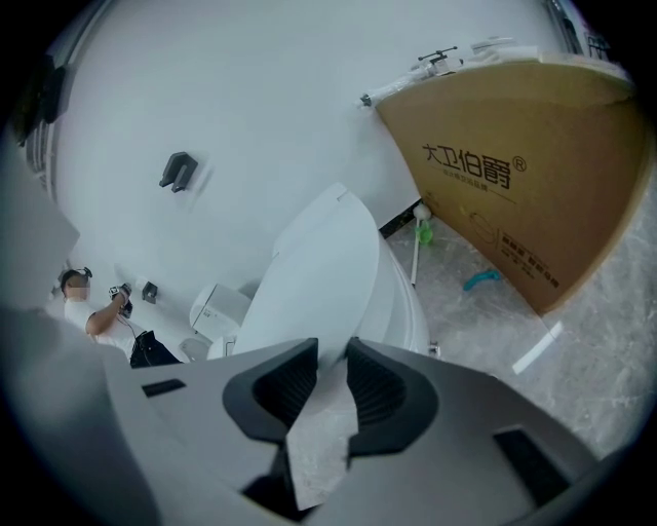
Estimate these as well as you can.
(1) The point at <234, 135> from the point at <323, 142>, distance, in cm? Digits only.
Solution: 38.2
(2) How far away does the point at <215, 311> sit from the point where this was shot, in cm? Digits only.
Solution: 68.3
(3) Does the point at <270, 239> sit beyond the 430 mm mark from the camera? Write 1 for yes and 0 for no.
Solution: 1
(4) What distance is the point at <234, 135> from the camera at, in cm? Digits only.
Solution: 46.9
